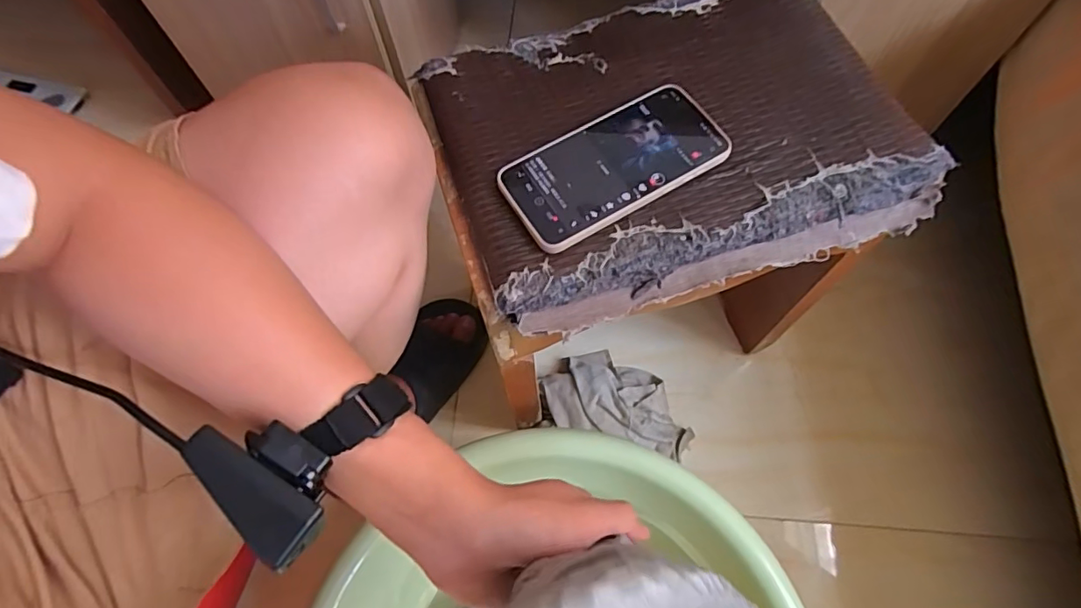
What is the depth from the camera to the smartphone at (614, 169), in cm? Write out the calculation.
Edges: (516, 215), (706, 112)
Actual size across the view: about 16.1 cm
Size in pixels = sqrt((706 - 516)^2 + (215 - 112)^2) = 216 px
Focal length: about 540 px
Depth = focal length * actual size / size in pixels = 540 * 16.1 / 216 = 40.2 cm
